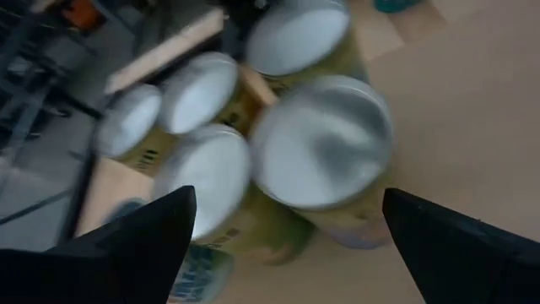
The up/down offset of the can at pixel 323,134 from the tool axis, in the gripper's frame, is 22 millimetres up.
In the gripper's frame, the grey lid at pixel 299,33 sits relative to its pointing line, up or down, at 68 millimetres up.
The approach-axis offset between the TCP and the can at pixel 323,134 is 21 millimetres.
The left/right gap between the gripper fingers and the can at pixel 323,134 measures 13 millimetres right.
